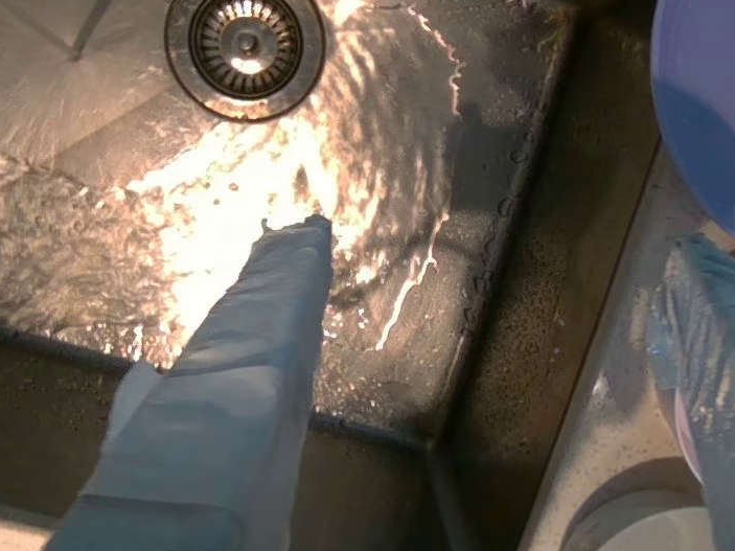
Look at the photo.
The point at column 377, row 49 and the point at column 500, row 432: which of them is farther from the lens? the point at column 377, row 49
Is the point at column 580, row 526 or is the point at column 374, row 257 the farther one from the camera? the point at column 374, row 257
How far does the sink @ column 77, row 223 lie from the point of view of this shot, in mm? 555 mm
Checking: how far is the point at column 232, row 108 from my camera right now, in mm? 545 mm
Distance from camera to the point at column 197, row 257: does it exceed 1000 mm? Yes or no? no
